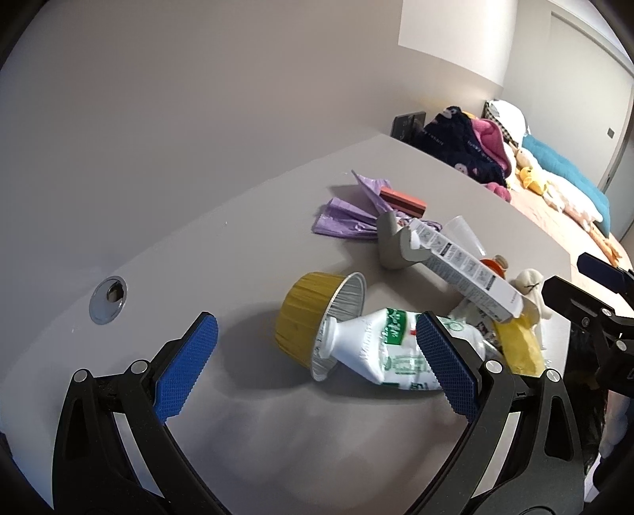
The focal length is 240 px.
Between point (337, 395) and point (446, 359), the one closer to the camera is point (446, 359).
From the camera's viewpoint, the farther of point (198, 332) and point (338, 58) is point (338, 58).
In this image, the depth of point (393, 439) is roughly 14.1 centimeters.
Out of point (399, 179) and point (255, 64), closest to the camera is point (255, 64).
